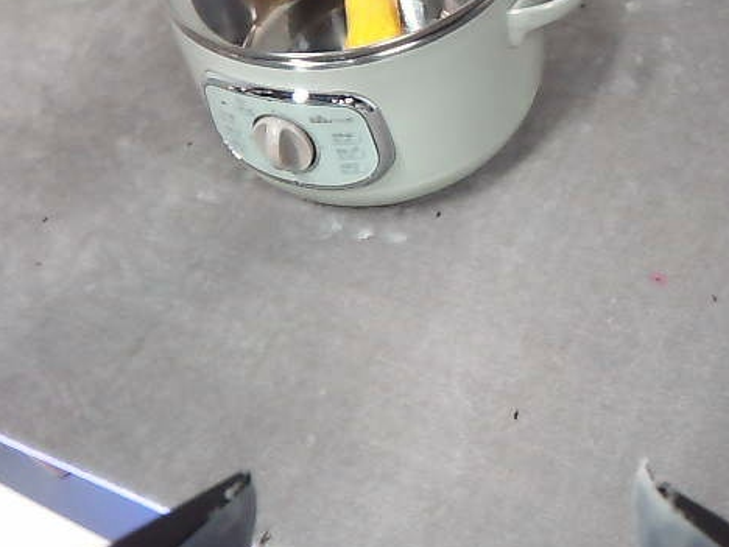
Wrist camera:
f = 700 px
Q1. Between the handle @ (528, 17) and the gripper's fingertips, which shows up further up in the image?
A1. the handle @ (528, 17)

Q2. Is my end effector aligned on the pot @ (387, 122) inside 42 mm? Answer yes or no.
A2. no

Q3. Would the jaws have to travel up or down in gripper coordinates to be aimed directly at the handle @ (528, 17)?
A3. up

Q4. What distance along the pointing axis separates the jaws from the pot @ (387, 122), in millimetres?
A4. 318 mm

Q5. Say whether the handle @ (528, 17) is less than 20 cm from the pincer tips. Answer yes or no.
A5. no

